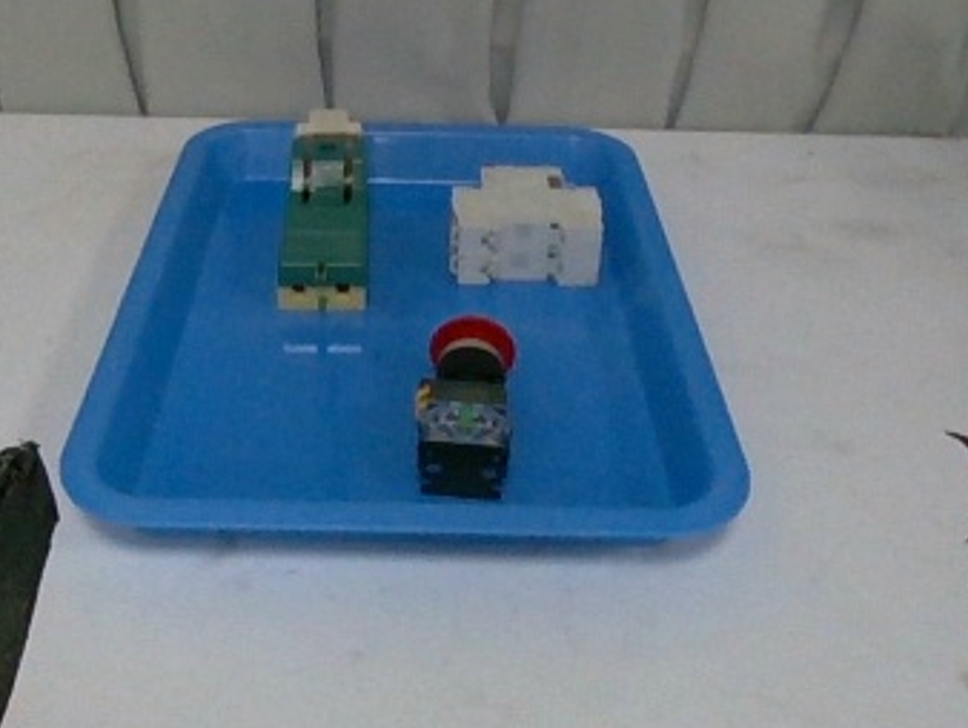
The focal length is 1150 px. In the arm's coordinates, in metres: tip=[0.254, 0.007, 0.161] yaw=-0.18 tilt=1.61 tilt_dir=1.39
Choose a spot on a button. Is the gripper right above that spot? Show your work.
Button: at (465, 411)
Spot straight below the gripper: below the picture
Error right in the picture: about 0.024 m
Error up in the picture: about 0.287 m
Picture right, in the arm's axes = (cos(yaw), sin(yaw)) = (cos(-0.18), sin(-0.18)) = (0.984, -0.179)
Picture up, in the arm's axes = (-sin(yaw), cos(yaw)) = (0.179, 0.984)
Move = error right * picture right + error up * picture up = 0.024 * (0.984, -0.179) + 0.287 * (0.179, 0.984) = (0.075, 0.278) m
Target = tip + move = (0.254, 0.007) + (0.075, 0.278) = (0.329, 0.285) m
Distance to move = sqrt(0.075^2 + 0.278^2) = 0.288 m
Lined up (within 0.02 m)? 0.288 >= 0.02, so no
